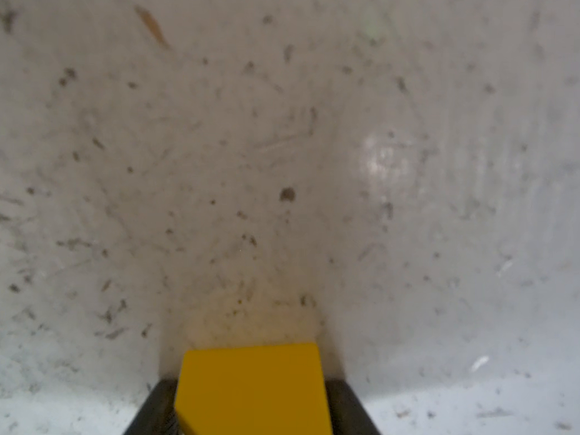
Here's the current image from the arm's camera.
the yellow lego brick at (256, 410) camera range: 0.073 m
